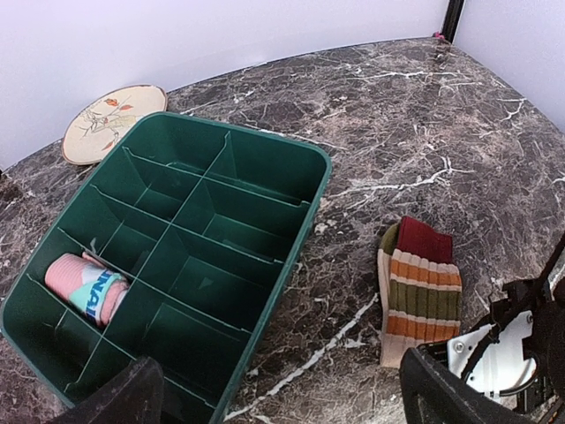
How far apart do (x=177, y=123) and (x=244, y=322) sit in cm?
23.7

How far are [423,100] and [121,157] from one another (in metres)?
0.49

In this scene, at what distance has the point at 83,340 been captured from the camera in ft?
0.85

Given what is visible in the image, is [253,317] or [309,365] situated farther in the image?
[253,317]

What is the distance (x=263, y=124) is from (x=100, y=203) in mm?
256

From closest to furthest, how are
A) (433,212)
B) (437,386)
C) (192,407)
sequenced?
(437,386) < (192,407) < (433,212)

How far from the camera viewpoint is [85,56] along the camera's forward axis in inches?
15.88

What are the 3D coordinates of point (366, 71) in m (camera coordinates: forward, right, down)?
(0.524, 0.178, -0.273)

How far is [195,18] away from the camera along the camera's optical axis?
446 millimetres

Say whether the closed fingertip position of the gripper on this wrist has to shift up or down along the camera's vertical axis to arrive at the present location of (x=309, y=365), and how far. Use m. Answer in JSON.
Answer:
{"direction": "down", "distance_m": 0.086}

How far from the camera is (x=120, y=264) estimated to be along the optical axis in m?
0.31

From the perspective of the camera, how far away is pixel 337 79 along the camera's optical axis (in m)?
0.51

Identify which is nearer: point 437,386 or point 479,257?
point 437,386

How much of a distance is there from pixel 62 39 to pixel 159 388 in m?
0.54

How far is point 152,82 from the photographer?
50.7 centimetres

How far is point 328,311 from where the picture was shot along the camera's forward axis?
283mm

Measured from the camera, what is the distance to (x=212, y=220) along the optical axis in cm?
34.4

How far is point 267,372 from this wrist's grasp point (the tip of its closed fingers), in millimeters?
185

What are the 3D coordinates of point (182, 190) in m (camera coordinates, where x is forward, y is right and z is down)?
(0.335, -0.106, -0.026)

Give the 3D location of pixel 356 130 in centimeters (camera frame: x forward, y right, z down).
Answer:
(42.6, 12.0, -12.3)

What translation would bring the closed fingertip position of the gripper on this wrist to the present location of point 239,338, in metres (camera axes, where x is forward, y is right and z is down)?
(0.171, -0.035, 0.062)

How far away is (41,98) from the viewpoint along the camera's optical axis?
0.41 m

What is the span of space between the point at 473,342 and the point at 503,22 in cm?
81.5

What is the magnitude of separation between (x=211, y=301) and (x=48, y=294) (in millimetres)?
183

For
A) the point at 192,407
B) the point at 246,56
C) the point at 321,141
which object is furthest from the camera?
the point at 246,56

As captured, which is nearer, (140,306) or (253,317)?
(140,306)

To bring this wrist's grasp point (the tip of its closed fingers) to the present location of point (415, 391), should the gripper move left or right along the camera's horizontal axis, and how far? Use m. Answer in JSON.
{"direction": "right", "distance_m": 0.042}
